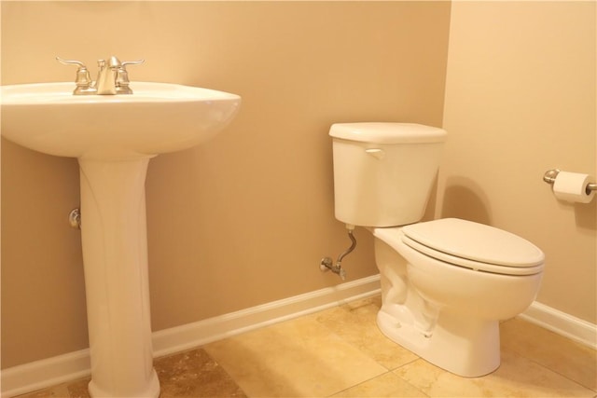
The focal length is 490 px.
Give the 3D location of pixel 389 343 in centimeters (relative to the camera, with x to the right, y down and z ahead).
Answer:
(32, 50, 171)

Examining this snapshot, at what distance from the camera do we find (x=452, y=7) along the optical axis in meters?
2.03

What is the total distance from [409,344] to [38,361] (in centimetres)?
115

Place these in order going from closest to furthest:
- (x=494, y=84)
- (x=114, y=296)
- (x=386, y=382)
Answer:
(x=114, y=296), (x=386, y=382), (x=494, y=84)

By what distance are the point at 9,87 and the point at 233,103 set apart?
521 millimetres

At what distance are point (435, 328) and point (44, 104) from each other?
128 cm

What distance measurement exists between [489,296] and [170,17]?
1.19 meters

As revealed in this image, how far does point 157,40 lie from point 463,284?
110 cm

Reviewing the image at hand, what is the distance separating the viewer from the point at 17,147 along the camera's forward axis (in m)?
1.28

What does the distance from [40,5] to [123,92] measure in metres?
0.30

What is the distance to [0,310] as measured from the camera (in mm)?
1328

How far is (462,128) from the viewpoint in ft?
6.75

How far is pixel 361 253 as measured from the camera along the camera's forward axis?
2.01m

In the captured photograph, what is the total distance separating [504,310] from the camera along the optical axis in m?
1.37

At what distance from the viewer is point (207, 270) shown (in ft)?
5.36

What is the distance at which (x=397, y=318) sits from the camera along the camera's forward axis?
5.71 ft

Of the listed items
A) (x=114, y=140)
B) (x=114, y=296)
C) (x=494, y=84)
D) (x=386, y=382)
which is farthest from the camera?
(x=494, y=84)

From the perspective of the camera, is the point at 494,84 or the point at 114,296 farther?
the point at 494,84

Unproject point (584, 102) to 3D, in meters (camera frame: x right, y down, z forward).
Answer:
(0.95, -0.32, 1.63)

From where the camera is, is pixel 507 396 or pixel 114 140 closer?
pixel 114 140

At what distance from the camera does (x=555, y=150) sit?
67.9 inches

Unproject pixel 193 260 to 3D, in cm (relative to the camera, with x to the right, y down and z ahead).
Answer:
(-34, 20, 160)
